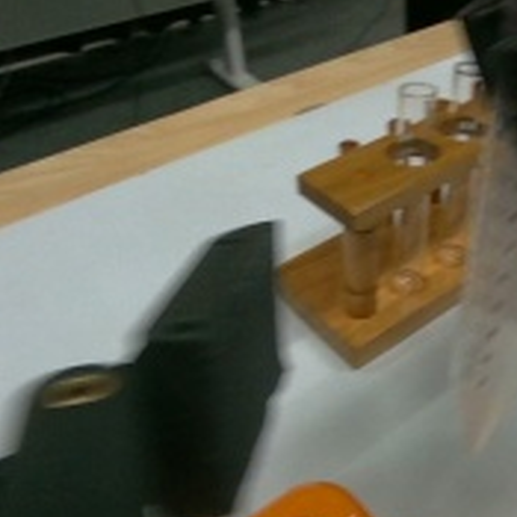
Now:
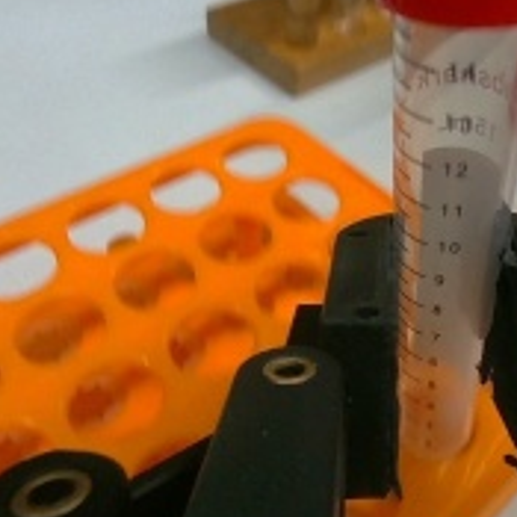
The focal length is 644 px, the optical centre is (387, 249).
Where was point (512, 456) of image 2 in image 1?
on the gripper
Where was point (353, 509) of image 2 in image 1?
out of view
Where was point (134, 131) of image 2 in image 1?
hidden
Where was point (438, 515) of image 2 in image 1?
out of view
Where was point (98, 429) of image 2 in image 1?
out of view
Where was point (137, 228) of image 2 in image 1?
out of view
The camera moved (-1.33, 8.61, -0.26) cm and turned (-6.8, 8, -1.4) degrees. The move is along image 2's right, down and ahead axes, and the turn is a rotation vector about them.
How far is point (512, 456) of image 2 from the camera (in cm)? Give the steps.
In image 1: it moves with the camera, so can't triangulate
Depth by eye ≈ 11.2 cm
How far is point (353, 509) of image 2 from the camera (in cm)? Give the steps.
In image 1: out of view, so can't triangulate
Depth by eye ≈ 11.3 cm
